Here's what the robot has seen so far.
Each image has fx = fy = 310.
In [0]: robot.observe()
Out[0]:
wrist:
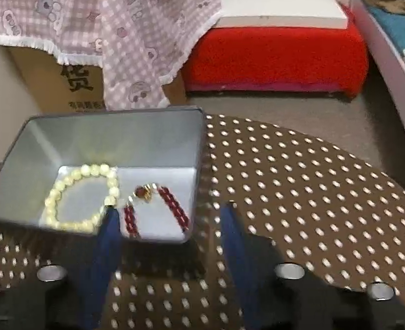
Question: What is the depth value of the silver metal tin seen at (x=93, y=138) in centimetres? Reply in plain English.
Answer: Maybe 23 cm.

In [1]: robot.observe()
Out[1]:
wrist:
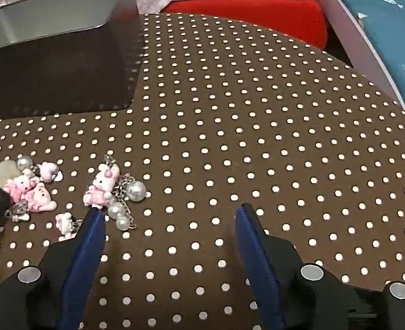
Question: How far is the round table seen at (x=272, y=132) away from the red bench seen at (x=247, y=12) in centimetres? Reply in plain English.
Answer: I'd say 110 cm.

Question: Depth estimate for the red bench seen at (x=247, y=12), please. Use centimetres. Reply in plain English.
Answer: Close to 111 cm.

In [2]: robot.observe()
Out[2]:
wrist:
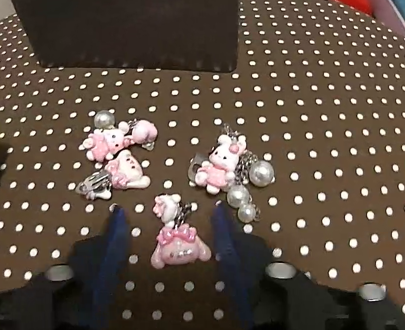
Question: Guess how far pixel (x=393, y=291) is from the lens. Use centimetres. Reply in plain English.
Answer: The depth is 11 cm.

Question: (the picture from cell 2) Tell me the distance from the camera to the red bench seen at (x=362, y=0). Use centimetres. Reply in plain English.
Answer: 98 cm, roughly.

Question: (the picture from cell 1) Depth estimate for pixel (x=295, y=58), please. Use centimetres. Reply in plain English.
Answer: About 24 cm.

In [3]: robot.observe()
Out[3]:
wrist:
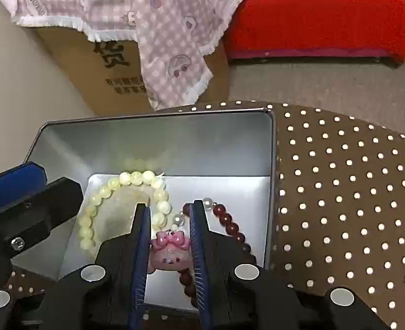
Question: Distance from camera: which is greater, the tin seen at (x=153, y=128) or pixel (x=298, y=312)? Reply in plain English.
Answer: That's the tin seen at (x=153, y=128).

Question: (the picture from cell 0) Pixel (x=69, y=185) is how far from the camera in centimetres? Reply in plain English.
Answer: Around 25 cm.

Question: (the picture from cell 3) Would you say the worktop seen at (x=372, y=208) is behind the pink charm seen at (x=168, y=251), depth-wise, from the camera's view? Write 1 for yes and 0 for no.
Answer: 1

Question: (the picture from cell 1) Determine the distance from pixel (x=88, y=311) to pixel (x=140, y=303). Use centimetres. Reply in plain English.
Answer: 3 cm or so.

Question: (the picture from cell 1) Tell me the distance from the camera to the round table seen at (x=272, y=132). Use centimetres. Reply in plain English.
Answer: It's roughly 20 cm from the lens.

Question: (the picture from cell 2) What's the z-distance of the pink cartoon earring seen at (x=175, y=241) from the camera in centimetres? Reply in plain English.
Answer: Its depth is about 12 cm.

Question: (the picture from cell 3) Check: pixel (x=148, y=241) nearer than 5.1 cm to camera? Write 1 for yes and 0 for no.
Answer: 0

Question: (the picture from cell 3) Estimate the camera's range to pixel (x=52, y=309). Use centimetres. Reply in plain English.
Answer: Roughly 6 cm from the viewpoint.

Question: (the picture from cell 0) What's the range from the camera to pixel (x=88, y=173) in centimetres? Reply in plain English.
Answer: Estimated at 25 cm.

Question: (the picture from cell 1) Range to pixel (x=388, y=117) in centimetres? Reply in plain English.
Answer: 20 cm, roughly.

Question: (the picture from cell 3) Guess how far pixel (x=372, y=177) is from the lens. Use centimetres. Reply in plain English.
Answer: Around 18 cm.

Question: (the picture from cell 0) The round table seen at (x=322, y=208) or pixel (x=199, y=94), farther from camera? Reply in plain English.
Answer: My answer is pixel (x=199, y=94).

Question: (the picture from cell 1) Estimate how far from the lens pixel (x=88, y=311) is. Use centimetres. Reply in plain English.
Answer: 13 cm, roughly.

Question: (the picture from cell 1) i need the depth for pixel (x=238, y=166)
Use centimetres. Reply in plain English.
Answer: It's about 18 cm away.

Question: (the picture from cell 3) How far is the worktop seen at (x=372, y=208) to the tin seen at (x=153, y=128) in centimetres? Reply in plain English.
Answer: roughly 14 cm

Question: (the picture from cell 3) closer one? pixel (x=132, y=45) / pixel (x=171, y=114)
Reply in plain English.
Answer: Going with pixel (x=171, y=114).

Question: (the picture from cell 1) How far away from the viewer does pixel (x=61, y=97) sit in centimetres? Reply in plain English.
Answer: About 21 cm.

